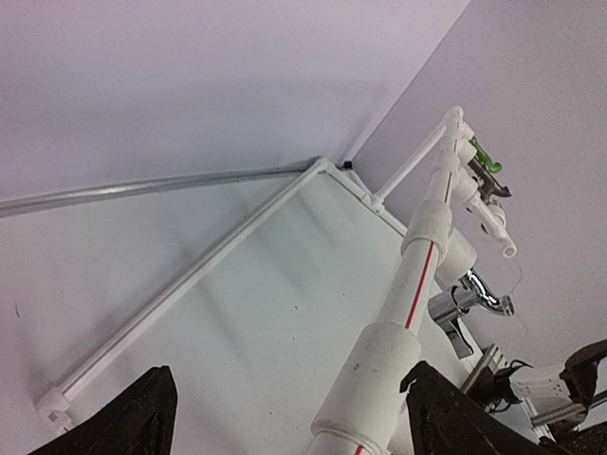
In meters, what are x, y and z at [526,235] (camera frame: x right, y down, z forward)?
(0.596, 0.036, 0.686)

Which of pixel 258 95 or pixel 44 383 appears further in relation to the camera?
pixel 258 95

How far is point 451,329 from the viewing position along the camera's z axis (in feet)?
0.85

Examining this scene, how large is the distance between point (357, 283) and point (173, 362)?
44.1cm

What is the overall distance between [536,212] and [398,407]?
2.570 feet

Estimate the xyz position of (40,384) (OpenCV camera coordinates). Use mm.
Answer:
(-359, 229, 315)

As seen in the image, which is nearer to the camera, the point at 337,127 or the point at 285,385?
the point at 285,385

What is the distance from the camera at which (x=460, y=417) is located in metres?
0.06

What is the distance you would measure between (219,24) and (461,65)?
0.66 metres

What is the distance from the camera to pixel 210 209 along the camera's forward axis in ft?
2.20

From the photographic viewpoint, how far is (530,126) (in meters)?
0.63

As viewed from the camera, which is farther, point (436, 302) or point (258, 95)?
point (258, 95)

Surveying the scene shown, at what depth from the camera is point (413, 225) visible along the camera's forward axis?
9.20 inches

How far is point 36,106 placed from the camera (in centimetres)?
36.4

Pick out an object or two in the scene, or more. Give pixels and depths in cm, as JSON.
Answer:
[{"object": "chrome faucet", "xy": [469, 299], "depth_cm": 24.5}, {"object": "pipe", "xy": [417, 270], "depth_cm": 18.9}]

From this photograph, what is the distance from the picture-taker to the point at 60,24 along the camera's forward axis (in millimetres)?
295

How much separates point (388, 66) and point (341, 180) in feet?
1.18

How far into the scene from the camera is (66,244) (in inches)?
18.37
